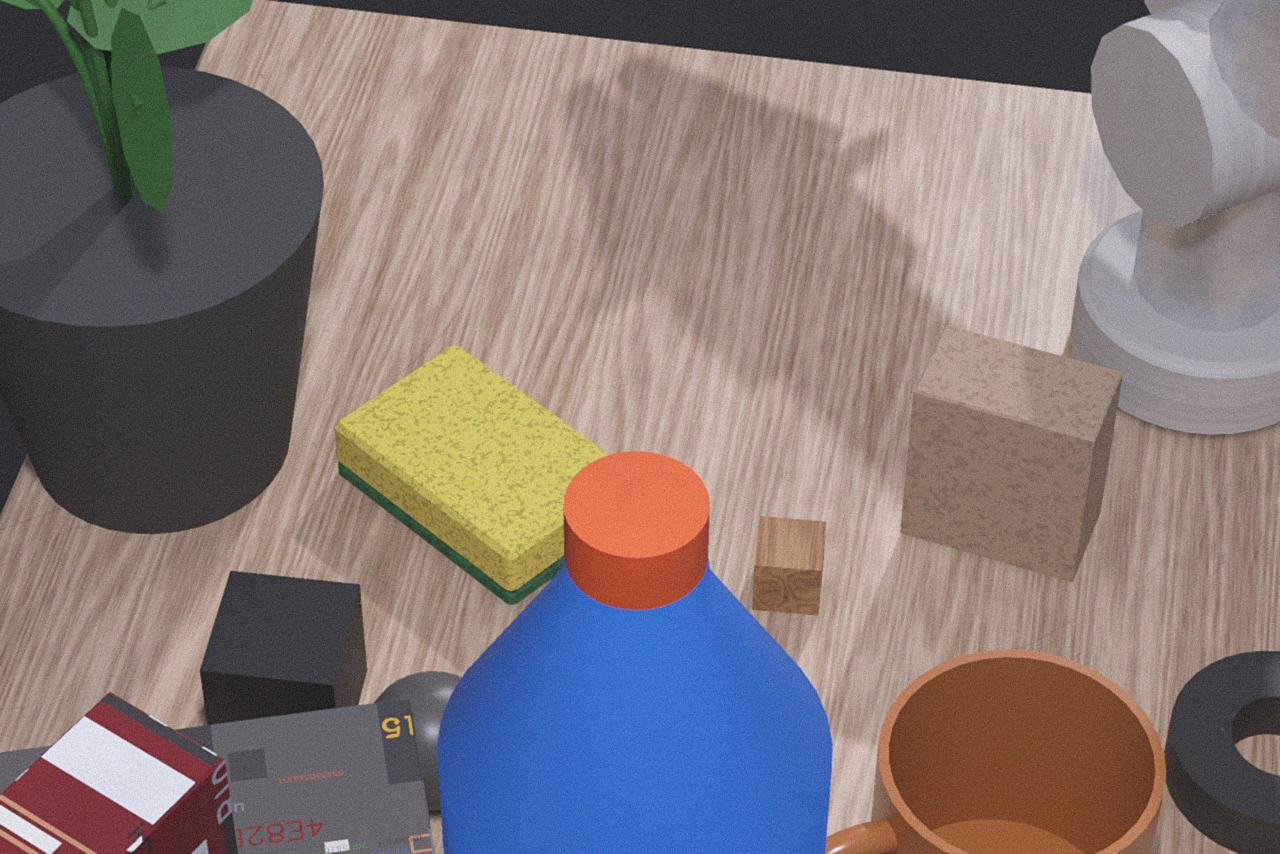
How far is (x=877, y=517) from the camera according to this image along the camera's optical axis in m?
1.06

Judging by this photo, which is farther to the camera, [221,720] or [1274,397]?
[1274,397]

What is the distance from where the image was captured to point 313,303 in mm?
1135

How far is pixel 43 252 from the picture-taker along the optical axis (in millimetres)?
984

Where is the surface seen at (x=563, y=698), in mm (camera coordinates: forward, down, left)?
(655, 57, 16)

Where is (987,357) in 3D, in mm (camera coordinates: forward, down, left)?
(1019, -23, -113)

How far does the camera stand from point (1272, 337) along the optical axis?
42.32 inches

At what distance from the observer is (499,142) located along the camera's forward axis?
1.20 meters

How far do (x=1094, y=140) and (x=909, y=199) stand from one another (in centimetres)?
8.1

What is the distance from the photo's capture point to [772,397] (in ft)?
3.62

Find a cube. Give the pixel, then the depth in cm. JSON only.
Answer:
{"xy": [283, 648], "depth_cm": 96.5}

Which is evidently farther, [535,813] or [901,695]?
[901,695]

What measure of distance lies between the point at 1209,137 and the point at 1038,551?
0.15 meters

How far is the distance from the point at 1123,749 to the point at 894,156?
34.8 cm

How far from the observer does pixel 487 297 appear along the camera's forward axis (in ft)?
3.73

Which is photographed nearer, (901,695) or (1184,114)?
(901,695)

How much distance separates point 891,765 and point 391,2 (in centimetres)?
195.2

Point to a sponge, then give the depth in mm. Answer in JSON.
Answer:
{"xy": [468, 469], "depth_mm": 1042}

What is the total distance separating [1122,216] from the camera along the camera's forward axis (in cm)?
117.1
